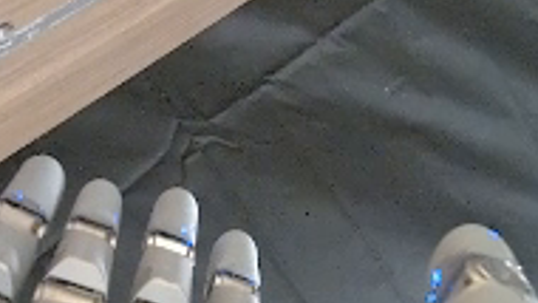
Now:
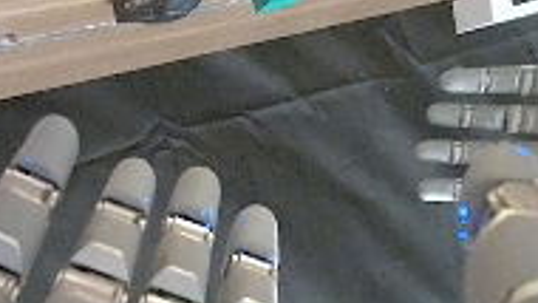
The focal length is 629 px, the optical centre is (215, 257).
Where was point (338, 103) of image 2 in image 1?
[362, 28]
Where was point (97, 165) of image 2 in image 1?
[131, 193]
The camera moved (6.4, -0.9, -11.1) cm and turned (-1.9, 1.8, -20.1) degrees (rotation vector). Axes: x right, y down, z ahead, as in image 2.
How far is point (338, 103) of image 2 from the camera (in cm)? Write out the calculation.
In image 1: (362, 28)
Lens distortion: small, but non-square pixels can throw off triangulation
Estimated depth ≈ 86.6 cm
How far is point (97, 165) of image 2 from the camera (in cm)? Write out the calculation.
In image 1: (131, 193)
Lens distortion: small, but non-square pixels can throw off triangulation
Estimated depth ≈ 74.0 cm
